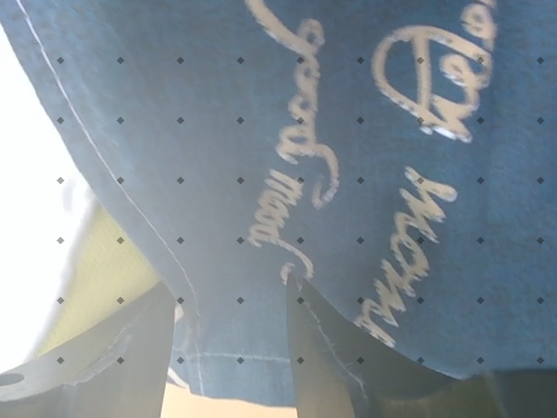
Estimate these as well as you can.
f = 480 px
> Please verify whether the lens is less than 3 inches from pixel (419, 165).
No.
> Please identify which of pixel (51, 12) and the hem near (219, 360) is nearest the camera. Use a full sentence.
Comparing how far pixel (51, 12) and the hem near (219, 360) are from the camera, the nearer is pixel (51, 12).
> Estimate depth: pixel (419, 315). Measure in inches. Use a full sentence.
The depth at pixel (419, 315) is 6.3 inches.
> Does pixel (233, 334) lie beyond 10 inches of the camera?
No.
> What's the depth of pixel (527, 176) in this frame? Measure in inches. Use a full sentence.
From the lens, pixel (527, 176) is about 5.6 inches away.
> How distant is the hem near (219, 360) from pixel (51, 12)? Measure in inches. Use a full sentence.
As the crow flies, pixel (51, 12) to the hem near (219, 360) is 4.6 inches.
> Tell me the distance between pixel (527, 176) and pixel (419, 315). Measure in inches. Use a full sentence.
Pixel (527, 176) and pixel (419, 315) are 2.1 inches apart.
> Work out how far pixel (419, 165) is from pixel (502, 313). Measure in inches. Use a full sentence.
As the crow flies, pixel (419, 165) to pixel (502, 313) is 2.3 inches.
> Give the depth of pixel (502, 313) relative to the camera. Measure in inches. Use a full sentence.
The distance between the lens and pixel (502, 313) is 6.2 inches.
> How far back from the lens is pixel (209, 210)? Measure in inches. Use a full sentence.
As far as I can tell, pixel (209, 210) is 5.4 inches from the camera.
